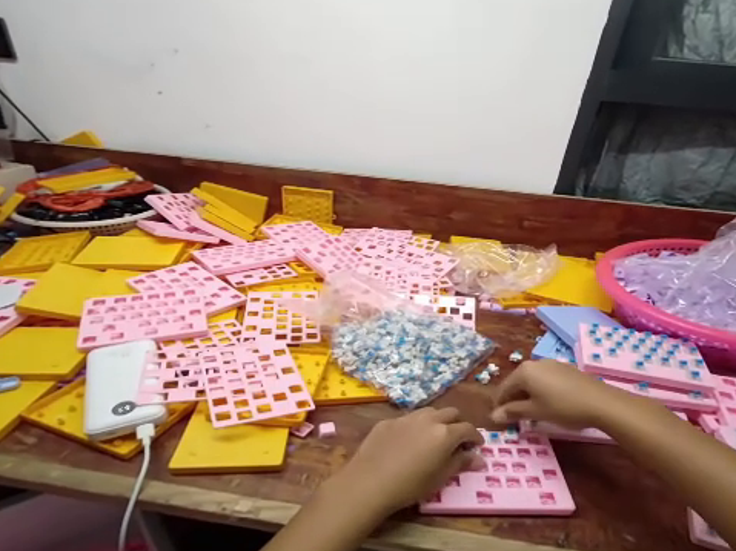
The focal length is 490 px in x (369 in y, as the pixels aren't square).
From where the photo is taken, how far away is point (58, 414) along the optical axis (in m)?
0.551

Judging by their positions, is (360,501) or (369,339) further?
(369,339)

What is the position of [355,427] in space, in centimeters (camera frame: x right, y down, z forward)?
(-1.1, 21.6, 53.6)

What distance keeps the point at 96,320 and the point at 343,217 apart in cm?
50.7

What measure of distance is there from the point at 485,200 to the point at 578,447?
555 mm

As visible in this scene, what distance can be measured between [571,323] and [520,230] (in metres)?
0.320

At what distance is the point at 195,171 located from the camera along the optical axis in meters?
1.027

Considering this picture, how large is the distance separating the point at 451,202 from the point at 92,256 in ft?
1.969

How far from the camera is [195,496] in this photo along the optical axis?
0.444 metres

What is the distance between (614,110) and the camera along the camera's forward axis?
33.72 inches

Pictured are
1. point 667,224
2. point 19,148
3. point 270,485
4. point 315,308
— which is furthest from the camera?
point 19,148

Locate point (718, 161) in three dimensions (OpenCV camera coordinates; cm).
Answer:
(67.8, -29.3, 87.1)

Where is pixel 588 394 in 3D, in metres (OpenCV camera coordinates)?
(0.186, 0.132, 0.397)

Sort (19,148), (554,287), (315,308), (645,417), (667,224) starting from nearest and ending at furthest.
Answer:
(645,417)
(315,308)
(554,287)
(667,224)
(19,148)

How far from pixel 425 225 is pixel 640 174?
1.545 feet

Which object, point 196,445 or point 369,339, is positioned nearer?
point 196,445

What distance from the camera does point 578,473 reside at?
0.483 meters

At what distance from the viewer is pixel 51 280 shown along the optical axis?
28.35 inches

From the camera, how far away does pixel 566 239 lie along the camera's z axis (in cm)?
91.9

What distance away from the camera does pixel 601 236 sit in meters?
0.886

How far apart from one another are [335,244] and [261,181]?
0.916ft

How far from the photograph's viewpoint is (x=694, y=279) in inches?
23.45
